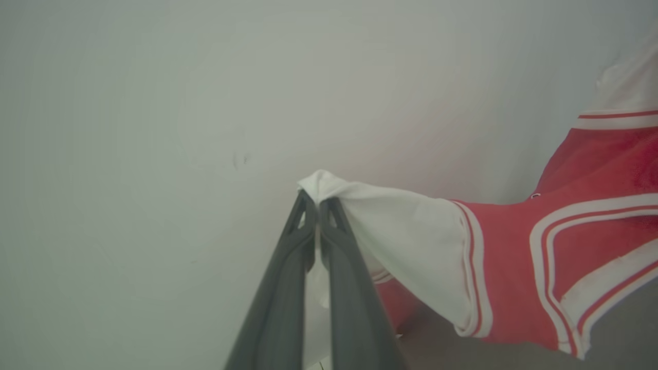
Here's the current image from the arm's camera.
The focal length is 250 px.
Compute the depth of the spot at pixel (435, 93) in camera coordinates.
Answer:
31.2cm
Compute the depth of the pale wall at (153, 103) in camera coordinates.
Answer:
23.6cm
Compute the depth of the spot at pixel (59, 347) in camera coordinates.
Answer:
31.0cm
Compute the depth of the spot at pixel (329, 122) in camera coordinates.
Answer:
29.1cm
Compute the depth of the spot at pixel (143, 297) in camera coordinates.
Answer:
31.8cm
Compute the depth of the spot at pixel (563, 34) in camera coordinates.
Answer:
32.9cm
